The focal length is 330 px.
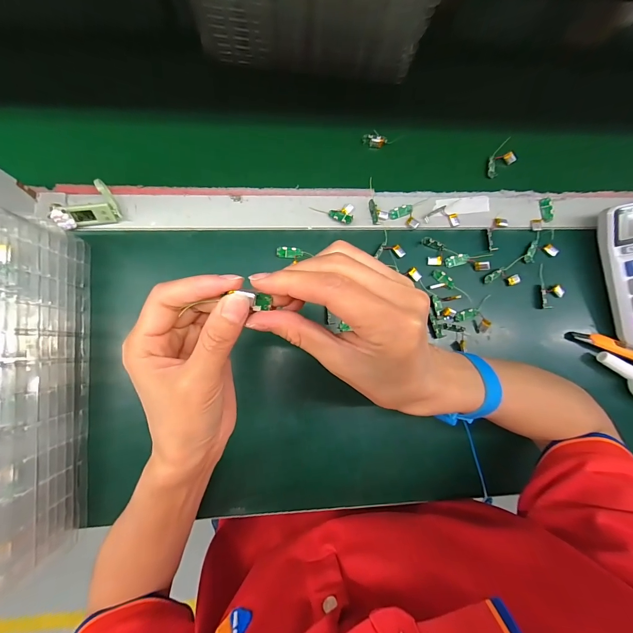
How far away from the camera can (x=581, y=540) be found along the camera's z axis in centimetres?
22.2

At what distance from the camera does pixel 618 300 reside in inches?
14.33

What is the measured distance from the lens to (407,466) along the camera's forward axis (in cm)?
35.7

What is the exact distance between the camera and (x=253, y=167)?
36.61 inches

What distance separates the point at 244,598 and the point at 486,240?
16.73 inches

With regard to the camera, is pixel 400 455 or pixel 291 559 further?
pixel 400 455

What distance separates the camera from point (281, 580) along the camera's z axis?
28.1 centimetres

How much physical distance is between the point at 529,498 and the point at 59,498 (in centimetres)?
40.3

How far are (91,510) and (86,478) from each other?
0.104 feet

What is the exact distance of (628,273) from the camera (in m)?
0.357

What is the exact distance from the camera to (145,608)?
26.8cm

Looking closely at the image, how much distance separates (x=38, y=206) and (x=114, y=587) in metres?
0.369

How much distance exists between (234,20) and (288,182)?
60.1 centimetres

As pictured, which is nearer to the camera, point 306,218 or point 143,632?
point 143,632

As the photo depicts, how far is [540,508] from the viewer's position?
0.259 m

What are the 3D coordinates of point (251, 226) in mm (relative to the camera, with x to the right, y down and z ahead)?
(-74, -101, 369)

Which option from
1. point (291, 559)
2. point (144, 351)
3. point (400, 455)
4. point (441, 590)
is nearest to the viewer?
point (144, 351)

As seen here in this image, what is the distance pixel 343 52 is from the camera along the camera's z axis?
38.5 cm

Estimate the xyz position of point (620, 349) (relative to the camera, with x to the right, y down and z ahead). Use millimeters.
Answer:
(337, 37, 362)

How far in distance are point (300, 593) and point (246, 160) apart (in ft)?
3.117

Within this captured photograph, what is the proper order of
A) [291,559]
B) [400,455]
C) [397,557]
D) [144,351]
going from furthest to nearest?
[400,455]
[291,559]
[397,557]
[144,351]

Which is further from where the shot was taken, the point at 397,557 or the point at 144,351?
the point at 397,557

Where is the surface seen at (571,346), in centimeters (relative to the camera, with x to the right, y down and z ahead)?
(29.6, 3.5, 37.9)
